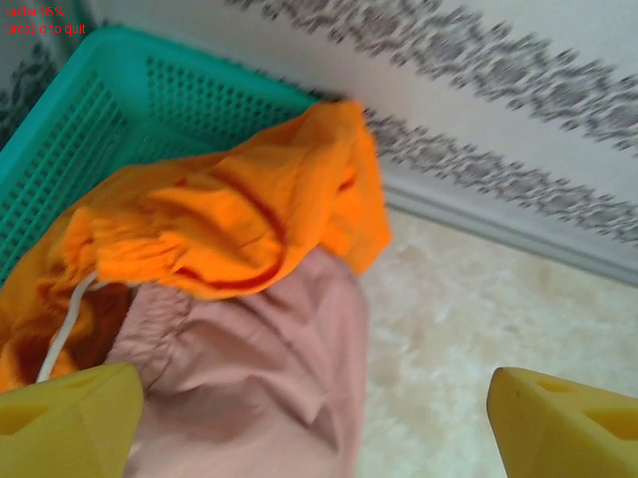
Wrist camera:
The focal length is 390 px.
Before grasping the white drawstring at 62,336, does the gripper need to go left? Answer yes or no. yes
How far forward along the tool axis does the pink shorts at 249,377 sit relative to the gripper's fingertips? 13.1 centimeters
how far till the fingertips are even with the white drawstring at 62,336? 11.9 centimeters
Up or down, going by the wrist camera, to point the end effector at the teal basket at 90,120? up
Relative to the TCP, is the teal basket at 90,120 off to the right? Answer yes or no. no
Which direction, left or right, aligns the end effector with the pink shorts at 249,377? left
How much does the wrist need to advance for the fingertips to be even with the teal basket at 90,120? 32.8 centimeters
